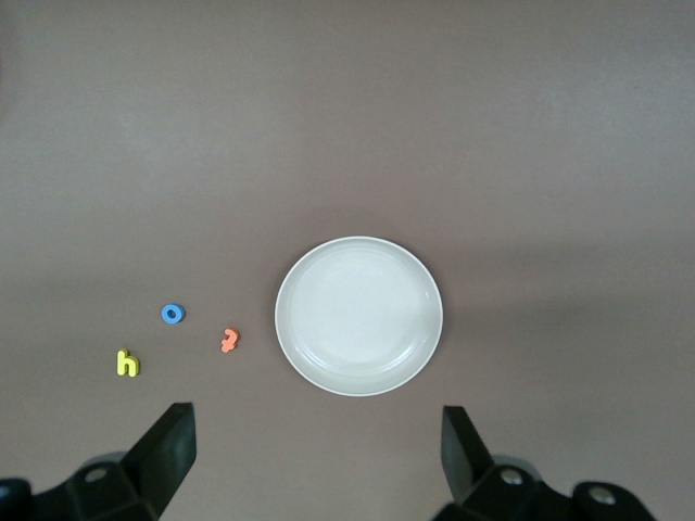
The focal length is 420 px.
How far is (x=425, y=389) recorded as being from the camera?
540 millimetres

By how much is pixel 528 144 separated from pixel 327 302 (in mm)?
298

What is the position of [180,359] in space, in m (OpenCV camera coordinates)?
(-0.218, 0.126, 0.538)

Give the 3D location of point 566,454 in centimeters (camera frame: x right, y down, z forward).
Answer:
(28.8, 25.6, 55.4)

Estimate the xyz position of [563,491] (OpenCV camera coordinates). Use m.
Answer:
(0.289, 0.311, 0.565)

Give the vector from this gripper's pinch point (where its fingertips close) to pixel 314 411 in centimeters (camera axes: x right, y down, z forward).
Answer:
(-3.6, 13.7, 38.6)

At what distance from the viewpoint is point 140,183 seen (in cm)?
49.5

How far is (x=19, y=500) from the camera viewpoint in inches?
3.83

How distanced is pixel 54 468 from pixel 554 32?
836 mm

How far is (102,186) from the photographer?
0.496 meters

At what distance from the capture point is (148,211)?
0.501 metres

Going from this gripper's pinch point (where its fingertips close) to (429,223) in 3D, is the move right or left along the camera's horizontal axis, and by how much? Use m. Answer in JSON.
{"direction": "right", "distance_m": 0.105}

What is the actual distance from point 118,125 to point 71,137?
60 millimetres

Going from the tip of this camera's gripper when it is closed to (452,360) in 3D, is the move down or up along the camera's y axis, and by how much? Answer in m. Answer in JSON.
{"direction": "down", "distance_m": 0.066}

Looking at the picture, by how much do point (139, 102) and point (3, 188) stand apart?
0.653 feet

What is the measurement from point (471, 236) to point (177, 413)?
424 millimetres

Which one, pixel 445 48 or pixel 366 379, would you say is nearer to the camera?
pixel 445 48

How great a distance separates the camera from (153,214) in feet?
1.646

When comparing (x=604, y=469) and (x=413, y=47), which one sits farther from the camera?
(x=604, y=469)

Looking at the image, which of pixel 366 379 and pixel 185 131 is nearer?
pixel 185 131

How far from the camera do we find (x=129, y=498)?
0.099 m

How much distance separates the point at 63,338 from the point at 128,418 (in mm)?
135

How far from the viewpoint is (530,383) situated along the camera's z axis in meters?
0.536

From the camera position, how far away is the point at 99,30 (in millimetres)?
463

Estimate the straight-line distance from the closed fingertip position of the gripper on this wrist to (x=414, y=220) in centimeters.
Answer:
36.3
